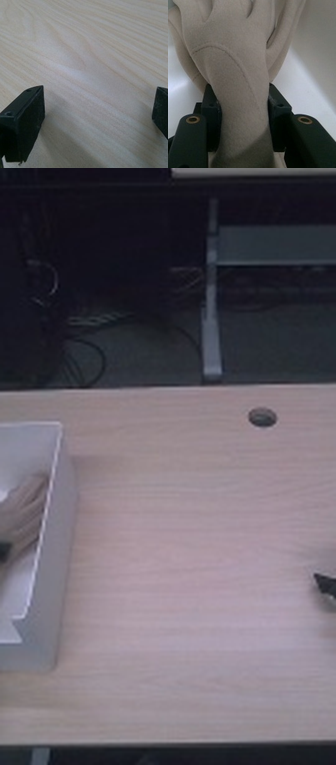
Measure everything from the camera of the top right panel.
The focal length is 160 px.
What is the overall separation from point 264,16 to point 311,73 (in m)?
0.093

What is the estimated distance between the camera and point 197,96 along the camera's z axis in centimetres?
14.3

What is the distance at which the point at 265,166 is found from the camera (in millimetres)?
78

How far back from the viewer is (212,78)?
0.085 metres

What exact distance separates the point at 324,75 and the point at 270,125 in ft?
0.352

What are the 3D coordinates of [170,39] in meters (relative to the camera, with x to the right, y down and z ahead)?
(-0.081, -0.045, 0.152)

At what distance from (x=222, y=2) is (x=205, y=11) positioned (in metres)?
0.012

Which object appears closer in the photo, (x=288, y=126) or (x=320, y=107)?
(x=288, y=126)

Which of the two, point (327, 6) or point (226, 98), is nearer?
point (226, 98)

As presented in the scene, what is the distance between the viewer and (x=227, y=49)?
0.085 m

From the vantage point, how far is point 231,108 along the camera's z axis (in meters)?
0.081

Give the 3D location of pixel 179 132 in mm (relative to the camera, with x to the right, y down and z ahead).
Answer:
(-28, 19, 60)

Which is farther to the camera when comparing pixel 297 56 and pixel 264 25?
pixel 297 56

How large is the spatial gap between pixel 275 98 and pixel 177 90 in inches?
3.76

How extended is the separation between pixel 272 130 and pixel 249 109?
0.015m

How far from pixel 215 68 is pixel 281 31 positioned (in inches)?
2.42

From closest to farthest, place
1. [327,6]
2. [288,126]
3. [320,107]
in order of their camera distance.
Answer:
1. [288,126]
2. [327,6]
3. [320,107]

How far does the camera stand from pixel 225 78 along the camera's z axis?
0.275ft

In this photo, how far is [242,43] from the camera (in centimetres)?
8.8

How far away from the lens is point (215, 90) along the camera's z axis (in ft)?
0.277

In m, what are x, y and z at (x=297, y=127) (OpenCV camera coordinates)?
(0.018, 0.018, 0.071)

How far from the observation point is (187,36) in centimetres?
9.1

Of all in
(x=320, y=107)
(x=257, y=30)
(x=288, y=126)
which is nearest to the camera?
(x=288, y=126)
